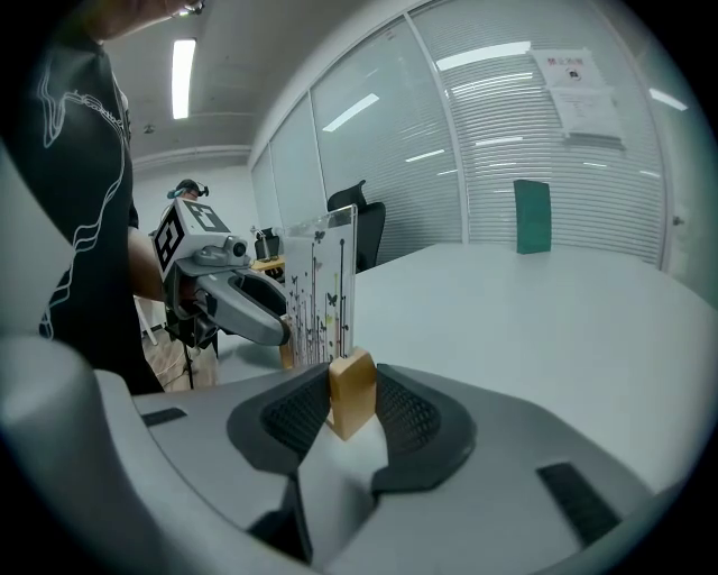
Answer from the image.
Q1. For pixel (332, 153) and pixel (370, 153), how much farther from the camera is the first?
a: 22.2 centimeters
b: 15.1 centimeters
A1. a

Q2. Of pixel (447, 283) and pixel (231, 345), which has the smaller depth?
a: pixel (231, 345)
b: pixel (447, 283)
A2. a

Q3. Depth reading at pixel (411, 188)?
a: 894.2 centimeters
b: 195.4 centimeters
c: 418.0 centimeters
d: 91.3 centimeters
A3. d

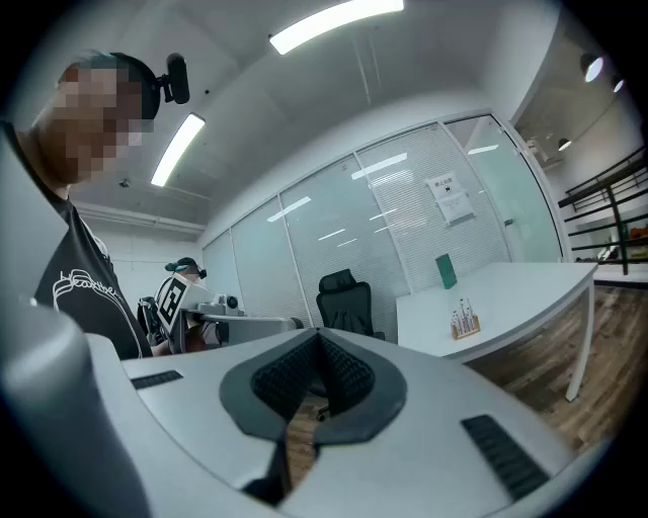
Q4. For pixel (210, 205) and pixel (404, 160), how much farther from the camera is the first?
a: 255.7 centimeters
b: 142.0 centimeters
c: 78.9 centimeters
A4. b

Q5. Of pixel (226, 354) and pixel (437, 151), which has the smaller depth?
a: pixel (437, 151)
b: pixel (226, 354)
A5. b

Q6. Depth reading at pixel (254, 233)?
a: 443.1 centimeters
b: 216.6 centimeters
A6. b

